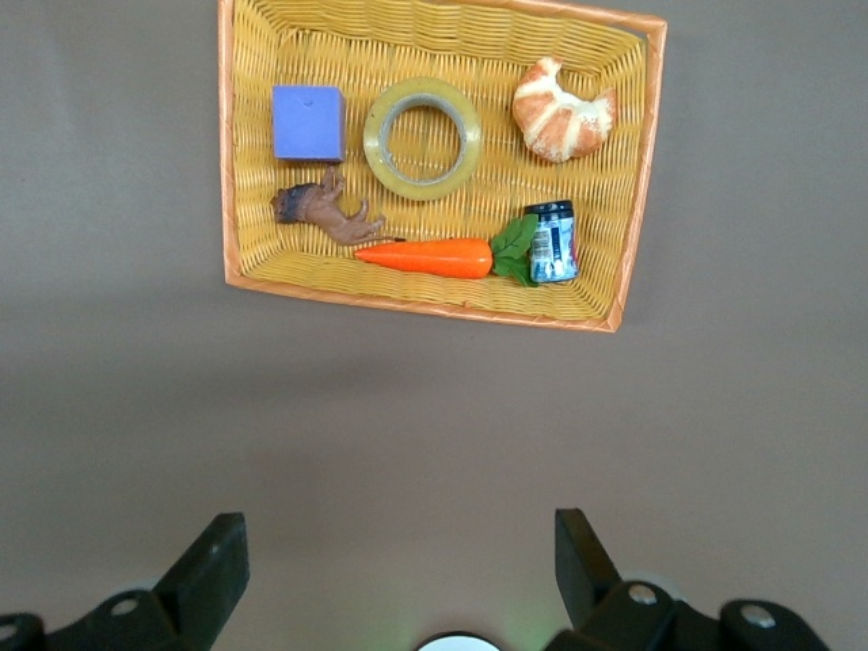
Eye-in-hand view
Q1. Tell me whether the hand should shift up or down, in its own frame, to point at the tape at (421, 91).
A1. Up

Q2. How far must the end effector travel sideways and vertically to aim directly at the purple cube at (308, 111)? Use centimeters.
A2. Left: 10.2 centimeters, up: 21.8 centimeters

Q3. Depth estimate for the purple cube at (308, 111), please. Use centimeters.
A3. Roughly 47.3 centimeters

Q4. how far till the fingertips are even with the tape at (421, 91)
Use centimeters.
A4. Roughly 35.0 centimeters

